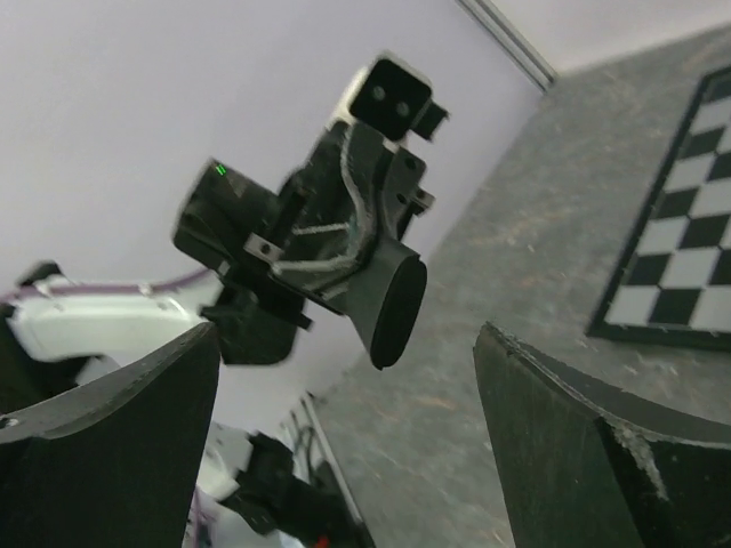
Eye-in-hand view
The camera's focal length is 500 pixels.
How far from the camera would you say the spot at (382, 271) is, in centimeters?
Around 18.5 cm
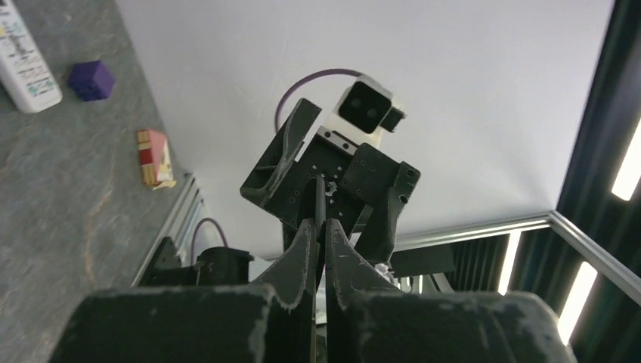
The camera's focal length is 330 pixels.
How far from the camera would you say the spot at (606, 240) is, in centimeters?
Around 206.6 cm
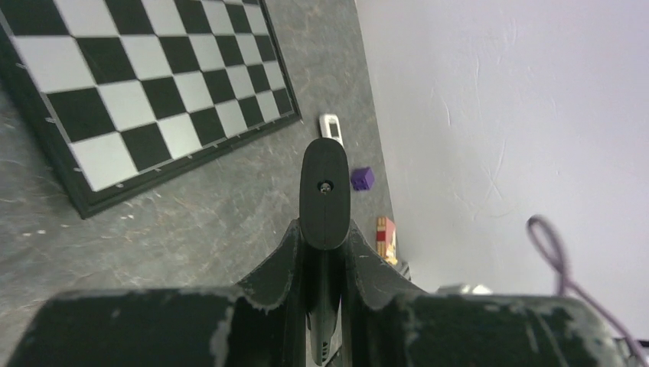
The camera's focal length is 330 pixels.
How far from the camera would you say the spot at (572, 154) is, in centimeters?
Around 68.2 cm
